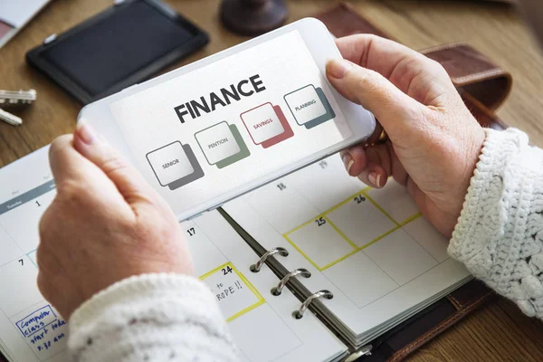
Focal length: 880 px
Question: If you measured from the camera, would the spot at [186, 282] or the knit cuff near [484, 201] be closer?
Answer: spot at [186, 282]

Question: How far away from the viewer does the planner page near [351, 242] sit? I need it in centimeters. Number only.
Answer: 53.3

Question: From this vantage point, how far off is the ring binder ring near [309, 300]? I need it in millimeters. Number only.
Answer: 500

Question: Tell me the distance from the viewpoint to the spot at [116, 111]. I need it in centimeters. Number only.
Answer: 50.6

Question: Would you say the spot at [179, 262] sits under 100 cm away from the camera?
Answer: yes

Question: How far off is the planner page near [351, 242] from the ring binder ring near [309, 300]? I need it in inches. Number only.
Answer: 2.1

